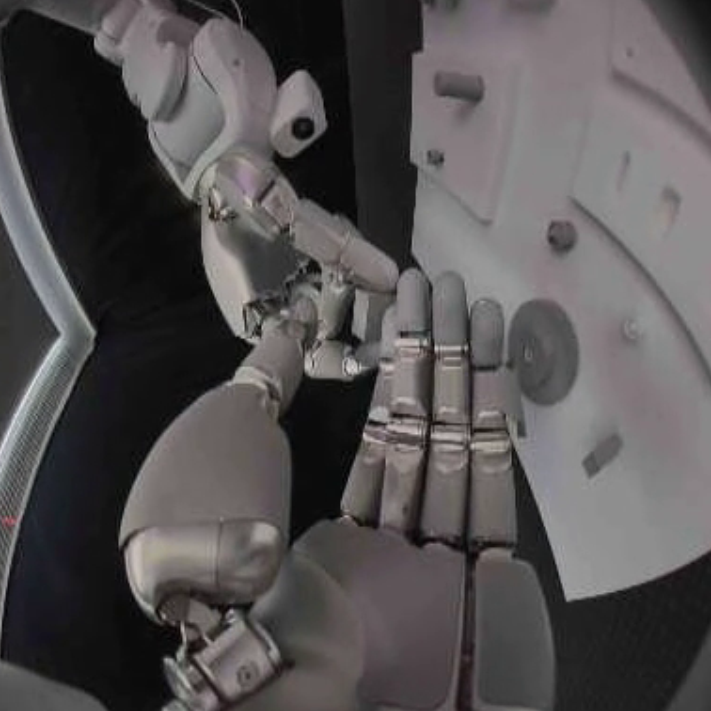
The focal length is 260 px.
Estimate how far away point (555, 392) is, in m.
0.131
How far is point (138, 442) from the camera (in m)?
0.937
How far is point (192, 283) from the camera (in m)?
1.511
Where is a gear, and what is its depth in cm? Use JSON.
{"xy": [544, 348], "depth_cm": 13.1}
